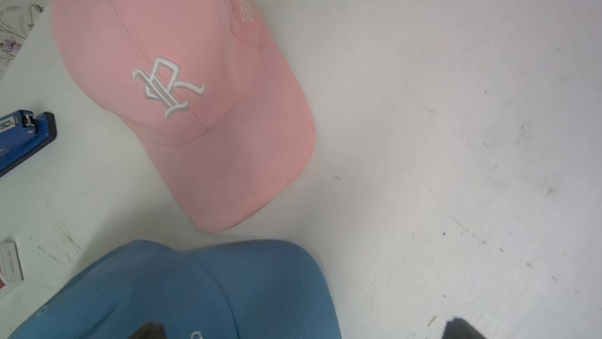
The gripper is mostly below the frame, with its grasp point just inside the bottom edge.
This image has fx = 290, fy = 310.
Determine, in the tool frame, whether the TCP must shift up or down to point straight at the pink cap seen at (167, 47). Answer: Move the gripper up.
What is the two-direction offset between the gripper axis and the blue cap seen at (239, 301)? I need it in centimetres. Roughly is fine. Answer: Go 5 cm left and 10 cm down.
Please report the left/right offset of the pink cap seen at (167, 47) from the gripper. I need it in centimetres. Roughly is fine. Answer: 10 cm left.
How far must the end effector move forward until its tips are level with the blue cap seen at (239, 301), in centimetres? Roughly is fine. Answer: Approx. 9 cm.
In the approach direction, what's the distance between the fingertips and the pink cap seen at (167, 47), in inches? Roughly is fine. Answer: Looks like 6 in.
